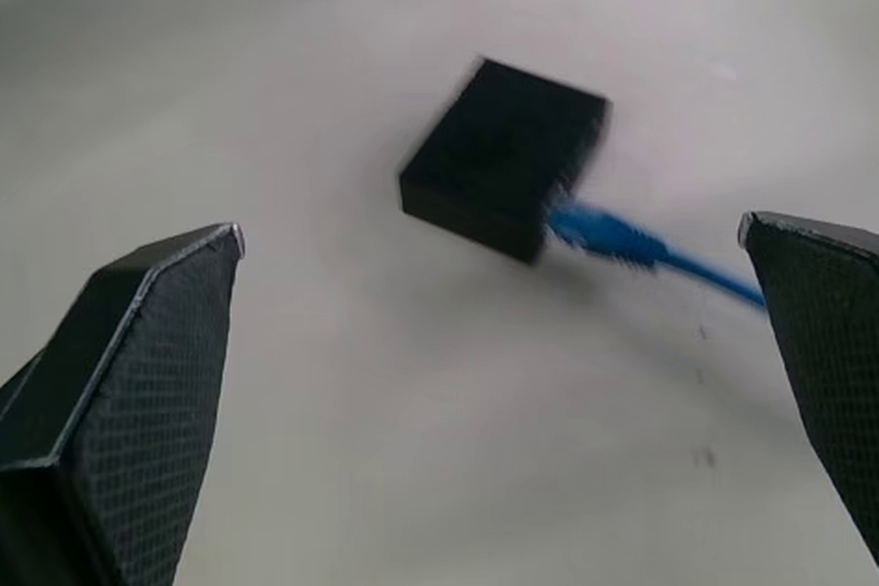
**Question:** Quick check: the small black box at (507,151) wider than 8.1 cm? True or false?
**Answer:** false

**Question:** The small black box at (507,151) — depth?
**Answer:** Roughly 20.3 cm from the viewpoint.

